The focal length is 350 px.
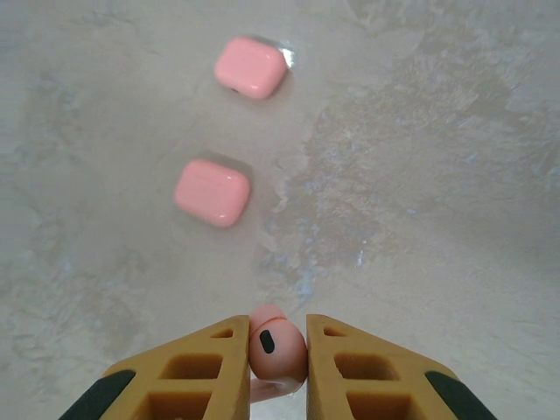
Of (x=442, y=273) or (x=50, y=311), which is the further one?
(x=50, y=311)

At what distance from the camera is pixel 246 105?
29.4cm

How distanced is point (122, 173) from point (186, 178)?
8.8 centimetres

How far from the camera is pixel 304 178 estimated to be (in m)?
0.261

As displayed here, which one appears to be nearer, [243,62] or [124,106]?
[243,62]

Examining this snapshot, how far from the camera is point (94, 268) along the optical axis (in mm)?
302

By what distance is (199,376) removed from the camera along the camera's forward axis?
74mm

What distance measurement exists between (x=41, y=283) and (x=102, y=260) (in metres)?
0.071

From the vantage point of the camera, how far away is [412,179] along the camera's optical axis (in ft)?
0.775

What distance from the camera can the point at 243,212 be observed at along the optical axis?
0.270 meters

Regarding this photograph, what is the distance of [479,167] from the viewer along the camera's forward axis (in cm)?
22.5

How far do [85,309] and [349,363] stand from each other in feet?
0.959

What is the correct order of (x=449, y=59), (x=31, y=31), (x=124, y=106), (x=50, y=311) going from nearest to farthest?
1. (x=449, y=59)
2. (x=50, y=311)
3. (x=124, y=106)
4. (x=31, y=31)

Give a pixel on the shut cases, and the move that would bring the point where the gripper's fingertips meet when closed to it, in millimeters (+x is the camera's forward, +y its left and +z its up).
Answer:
[212,192], offset (165, 50, 45)

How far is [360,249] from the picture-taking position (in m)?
0.236

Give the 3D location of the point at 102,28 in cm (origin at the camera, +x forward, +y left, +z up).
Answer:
(37.8, 19.4, 19.9)

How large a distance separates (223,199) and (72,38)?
0.302 meters

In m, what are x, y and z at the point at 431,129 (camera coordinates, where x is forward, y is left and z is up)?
(0.240, -0.108, 0.055)
